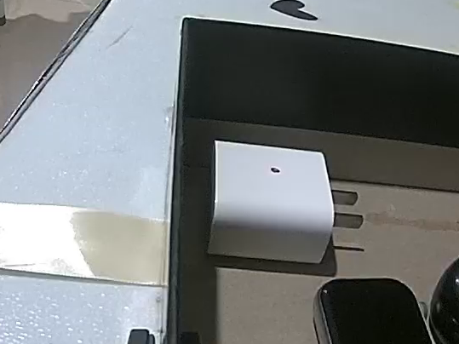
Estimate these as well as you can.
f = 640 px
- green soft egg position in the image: no green soft egg in view
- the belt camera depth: belt not found
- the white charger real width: 41 mm
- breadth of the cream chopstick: cream chopstick not found
